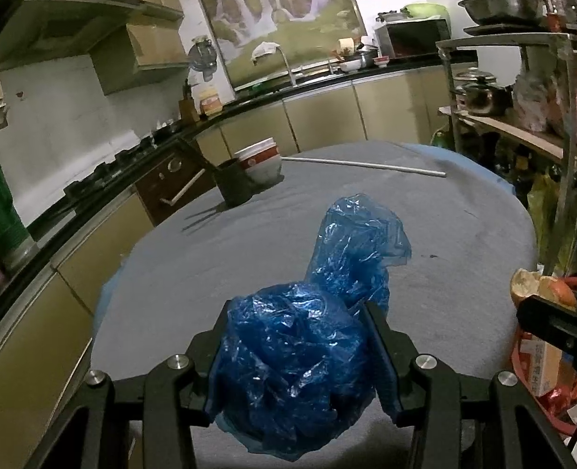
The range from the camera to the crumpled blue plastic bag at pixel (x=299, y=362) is 82 mm.
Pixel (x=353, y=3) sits 1621 mm from the camera.
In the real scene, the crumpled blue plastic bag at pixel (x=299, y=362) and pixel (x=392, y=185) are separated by 510 mm, point to point.
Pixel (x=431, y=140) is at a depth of 1575 mm.
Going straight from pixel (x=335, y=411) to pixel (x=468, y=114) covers 1141 mm.
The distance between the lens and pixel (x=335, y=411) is 78 mm.
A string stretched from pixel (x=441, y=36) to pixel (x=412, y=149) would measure 1454 mm.
